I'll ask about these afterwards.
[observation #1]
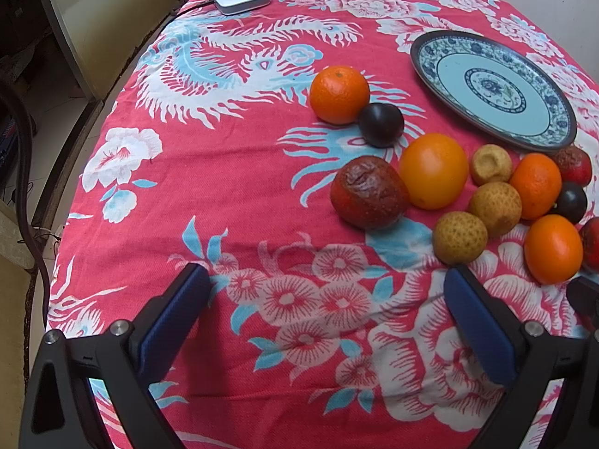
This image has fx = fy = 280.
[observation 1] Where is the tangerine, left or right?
right

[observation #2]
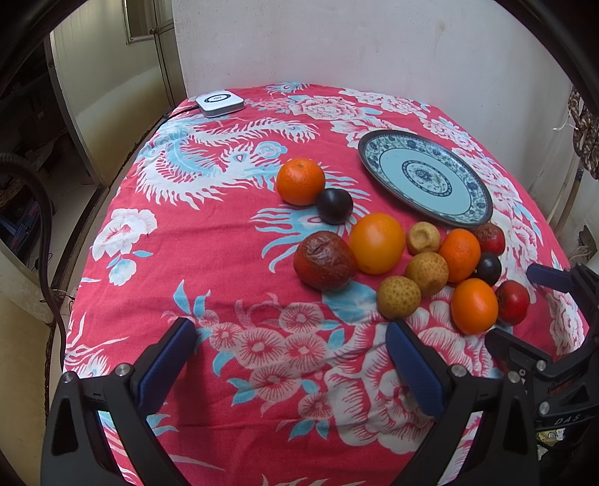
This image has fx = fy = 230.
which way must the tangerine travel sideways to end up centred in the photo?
left

